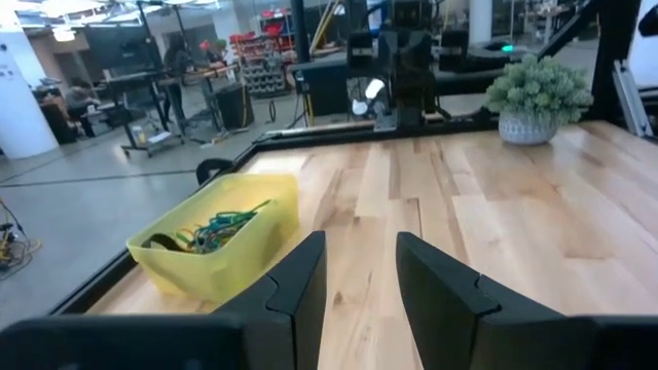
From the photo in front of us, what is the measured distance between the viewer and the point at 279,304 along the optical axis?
0.06 m

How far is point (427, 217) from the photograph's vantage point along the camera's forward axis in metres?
0.34

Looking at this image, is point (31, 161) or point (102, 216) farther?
point (31, 161)

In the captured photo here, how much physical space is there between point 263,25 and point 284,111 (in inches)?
37.85

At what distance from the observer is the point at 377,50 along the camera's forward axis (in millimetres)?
508

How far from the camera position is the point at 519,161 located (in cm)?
39.3

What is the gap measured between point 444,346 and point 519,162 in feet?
1.25

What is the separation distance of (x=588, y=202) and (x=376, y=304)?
0.745 ft

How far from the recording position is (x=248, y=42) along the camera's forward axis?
3622mm

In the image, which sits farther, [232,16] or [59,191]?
[232,16]

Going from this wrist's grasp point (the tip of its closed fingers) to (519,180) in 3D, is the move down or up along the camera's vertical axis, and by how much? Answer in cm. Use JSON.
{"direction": "up", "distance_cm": 2.8}

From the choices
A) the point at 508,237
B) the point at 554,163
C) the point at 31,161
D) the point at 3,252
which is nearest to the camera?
the point at 508,237

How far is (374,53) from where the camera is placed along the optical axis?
0.52 m

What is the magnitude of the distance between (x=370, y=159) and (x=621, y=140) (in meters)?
0.30

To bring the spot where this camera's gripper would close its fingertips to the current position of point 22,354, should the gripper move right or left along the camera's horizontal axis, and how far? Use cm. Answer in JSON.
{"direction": "left", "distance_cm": 4.4}

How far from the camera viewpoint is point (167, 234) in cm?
32.2

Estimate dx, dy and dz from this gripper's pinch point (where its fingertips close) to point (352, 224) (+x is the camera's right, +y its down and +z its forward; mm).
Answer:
(11, 19, 239)

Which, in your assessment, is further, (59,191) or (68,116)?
(68,116)

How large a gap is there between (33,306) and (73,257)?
0.36 m

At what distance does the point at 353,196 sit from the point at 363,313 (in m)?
0.17

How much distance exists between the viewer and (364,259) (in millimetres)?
301

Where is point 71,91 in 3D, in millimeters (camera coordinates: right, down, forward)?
(-2917, -1079, 3688)

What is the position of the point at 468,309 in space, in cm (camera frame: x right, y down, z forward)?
(2.5, 2.2, 6.1)

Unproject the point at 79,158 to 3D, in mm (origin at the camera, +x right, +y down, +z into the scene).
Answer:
(-2633, -308, 3440)

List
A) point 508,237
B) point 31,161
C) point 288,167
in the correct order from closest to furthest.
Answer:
point 508,237, point 288,167, point 31,161

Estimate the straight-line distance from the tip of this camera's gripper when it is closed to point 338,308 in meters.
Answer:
0.17

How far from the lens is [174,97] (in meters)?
3.54
